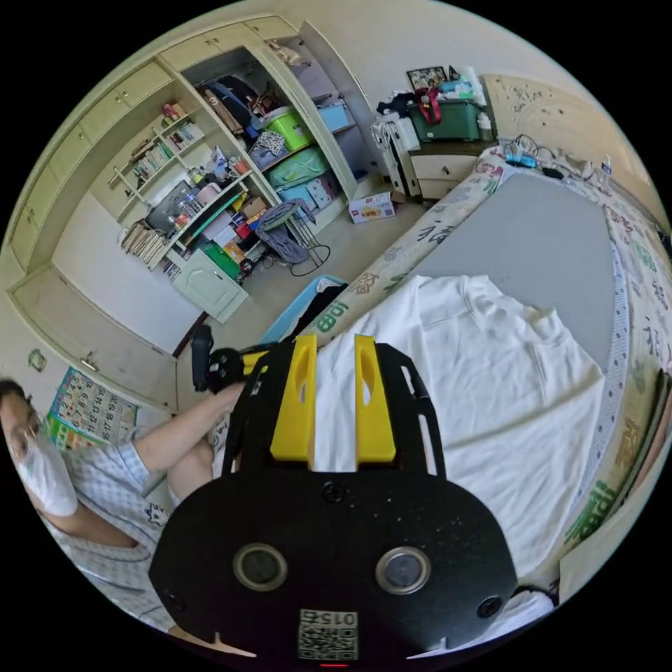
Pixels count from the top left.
**Question:** I'm wondering how far the surface at (453, 258) is from the surface at (185, 310).
(A) 8.08 m
(B) 13.06 m
(C) 3.09 m
(D) 4.99 m
**Answer:** (C) 3.09 m

**Question:** Estimate depth: the surface at (171, 278).
(A) 0.76 m
(B) 1.55 m
**Answer:** (B) 1.55 m

**Question:** For the surface at (453, 258) and the surface at (185, 310), which is farther from the camera?
(A) the surface at (453, 258)
(B) the surface at (185, 310)
**Answer:** (B) the surface at (185, 310)

